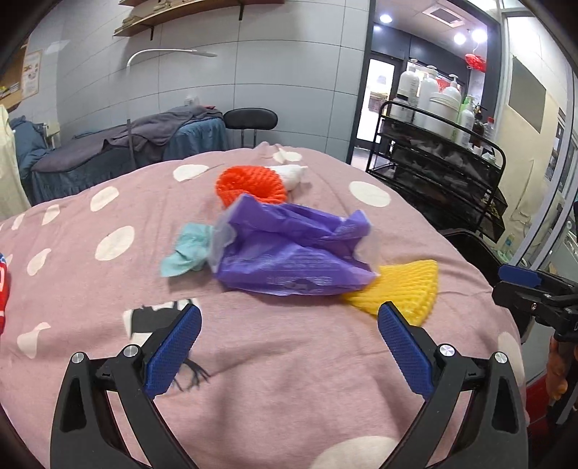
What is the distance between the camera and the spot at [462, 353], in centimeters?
Roughly 12.0 cm.
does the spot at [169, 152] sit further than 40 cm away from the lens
yes
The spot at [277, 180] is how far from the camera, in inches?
The depth is 10.4 in.
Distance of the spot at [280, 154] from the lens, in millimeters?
The depth is 412 mm.
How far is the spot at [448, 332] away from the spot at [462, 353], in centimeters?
Around 2.5 cm.
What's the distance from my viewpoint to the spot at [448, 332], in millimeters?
Roughly 141 mm.
